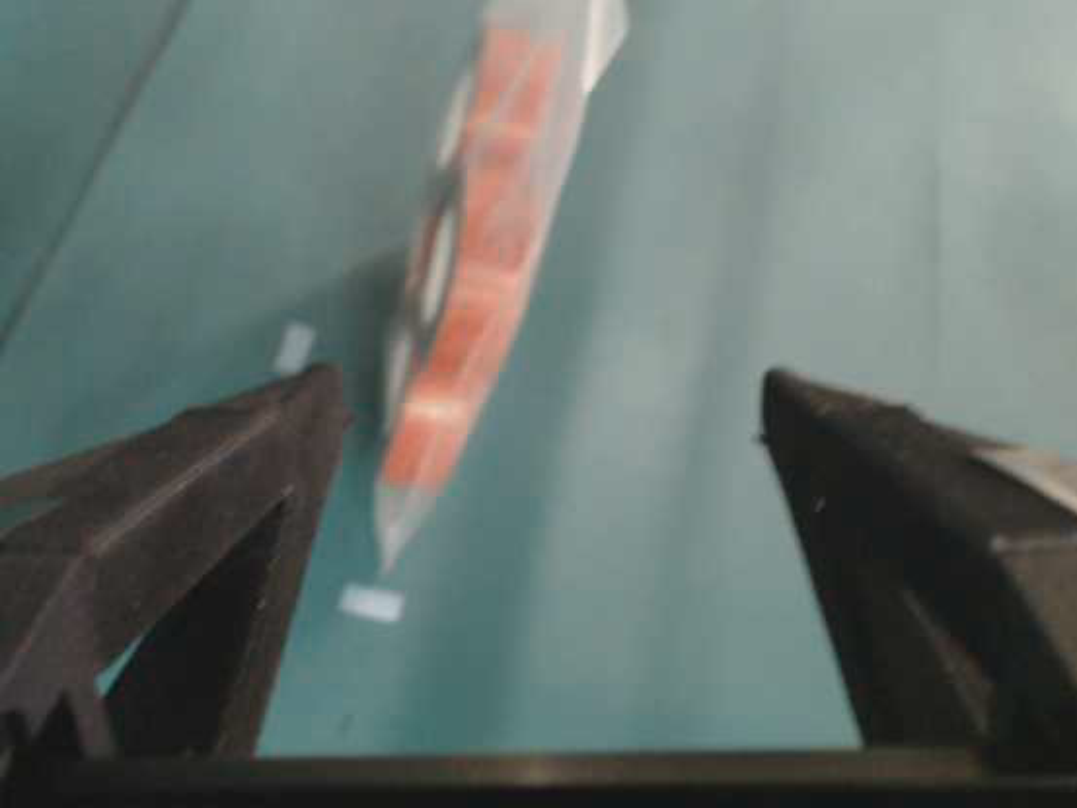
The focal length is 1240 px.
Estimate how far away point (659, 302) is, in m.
0.480
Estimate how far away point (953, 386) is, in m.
0.509
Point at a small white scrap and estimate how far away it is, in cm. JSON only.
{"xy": [378, 604], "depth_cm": 37.8}
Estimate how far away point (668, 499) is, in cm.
43.3
